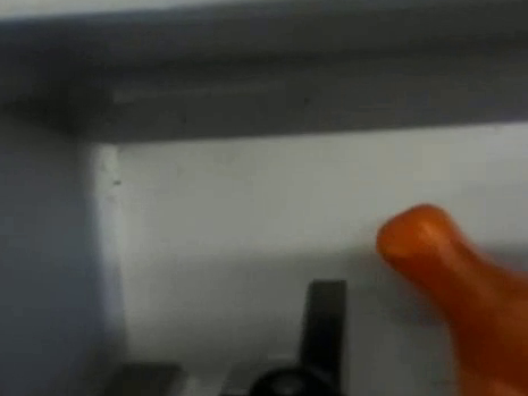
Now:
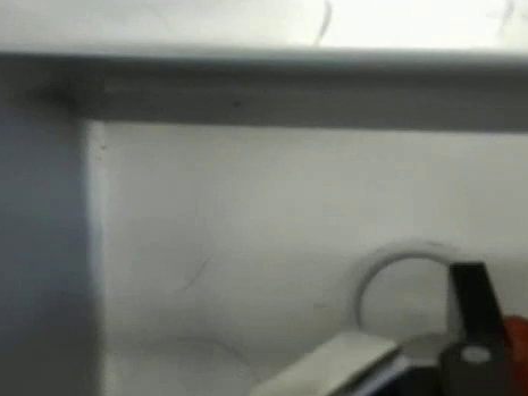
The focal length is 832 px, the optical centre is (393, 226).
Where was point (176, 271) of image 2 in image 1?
[231, 349]
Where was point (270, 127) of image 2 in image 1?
[354, 131]
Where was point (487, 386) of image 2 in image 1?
on the gripper
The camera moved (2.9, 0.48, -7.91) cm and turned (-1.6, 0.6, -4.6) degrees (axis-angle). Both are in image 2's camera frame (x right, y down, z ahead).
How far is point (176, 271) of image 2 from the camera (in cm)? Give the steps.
Same point in image 1: (231, 349)
Lens distortion: small
Without the rotation = (231, 349) rotated by (1.6, -0.6, 4.6) degrees = (214, 312)
Shift in y = 312 - 271 = 41 px
Pixels from centre = 312 - 226 = 86 px
Depth = (focal length × move down - pixels from centre × move ahead) / shift = (832 × 0.48 - 86 × (-7.91)) / 41 = (399.36 - (-680.26)) / 41 = 1079.62 / 41 = 26.3 cm
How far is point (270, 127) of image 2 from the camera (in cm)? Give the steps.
Same point in image 1: (354, 131)
Lens distortion: small
Without the rotation = (354, 131) rotated by (1.6, -0.6, 4.6) degrees = (354, 104)
Shift in x = 354 - 270 = 84 px
Pixels from centre = 354 - 393 = -39 px
Depth = (focal length × move right - pixels from centre × move ahead) / shift = (832 × 2.9 - (-39) × (-7.91)) / 84 = (2412.8 - 308.49) / 84 = 2104.31 / 84 = 25.1 cm
